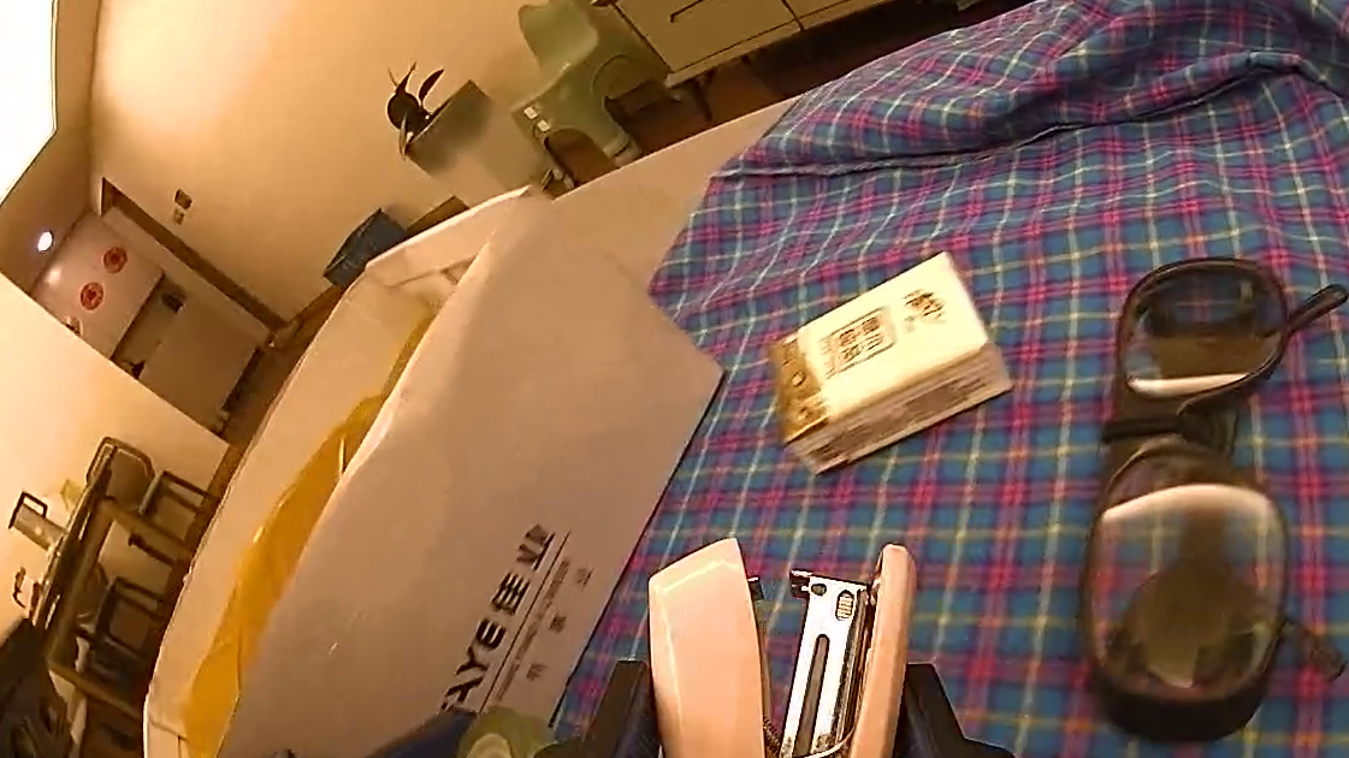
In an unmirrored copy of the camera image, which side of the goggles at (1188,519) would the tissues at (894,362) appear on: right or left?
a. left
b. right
a
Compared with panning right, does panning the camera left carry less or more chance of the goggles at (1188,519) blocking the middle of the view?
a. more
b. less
b
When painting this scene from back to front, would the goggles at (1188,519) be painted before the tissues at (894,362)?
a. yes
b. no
b
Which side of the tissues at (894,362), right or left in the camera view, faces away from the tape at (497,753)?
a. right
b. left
a
